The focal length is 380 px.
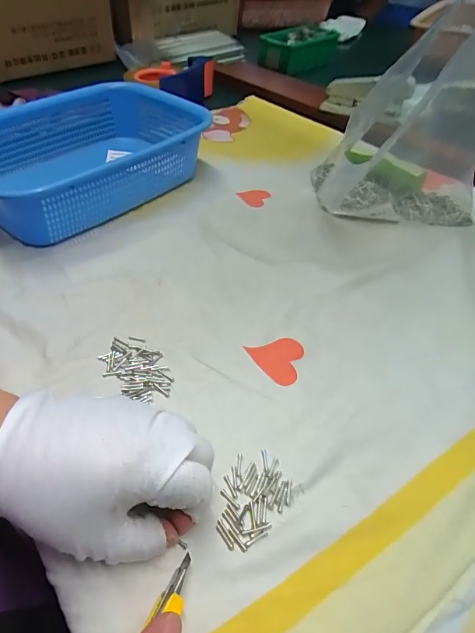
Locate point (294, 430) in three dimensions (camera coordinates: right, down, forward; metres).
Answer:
(0.036, 0.081, 0.271)

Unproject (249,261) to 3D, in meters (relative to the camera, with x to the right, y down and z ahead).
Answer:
(0.007, -0.055, 0.388)

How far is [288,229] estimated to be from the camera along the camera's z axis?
1.436ft

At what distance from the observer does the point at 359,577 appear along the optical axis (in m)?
0.213

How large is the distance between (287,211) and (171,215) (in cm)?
13.7

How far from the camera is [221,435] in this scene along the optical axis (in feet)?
0.845

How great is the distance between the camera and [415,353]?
1.088 ft

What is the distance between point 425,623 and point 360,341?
19.0 cm

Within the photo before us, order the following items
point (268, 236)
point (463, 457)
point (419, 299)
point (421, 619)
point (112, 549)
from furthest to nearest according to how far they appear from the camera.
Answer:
point (268, 236) → point (419, 299) → point (463, 457) → point (421, 619) → point (112, 549)

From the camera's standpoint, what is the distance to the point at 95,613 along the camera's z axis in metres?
0.179

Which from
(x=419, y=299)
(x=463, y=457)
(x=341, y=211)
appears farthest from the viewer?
(x=341, y=211)

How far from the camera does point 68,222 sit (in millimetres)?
373

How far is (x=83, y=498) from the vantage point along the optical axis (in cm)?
16.5

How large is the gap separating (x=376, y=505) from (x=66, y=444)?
0.616 ft

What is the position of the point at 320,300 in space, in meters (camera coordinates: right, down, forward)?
(0.070, -0.014, 0.357)

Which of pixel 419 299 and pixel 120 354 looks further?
pixel 419 299

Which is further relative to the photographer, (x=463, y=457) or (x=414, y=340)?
(x=414, y=340)

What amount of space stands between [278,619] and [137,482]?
0.105 metres

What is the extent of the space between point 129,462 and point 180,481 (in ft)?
0.095

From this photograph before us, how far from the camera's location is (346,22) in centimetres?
109.9

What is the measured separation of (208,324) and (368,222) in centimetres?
25.1

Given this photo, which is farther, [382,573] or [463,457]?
[463,457]

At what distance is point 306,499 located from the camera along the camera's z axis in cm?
23.8
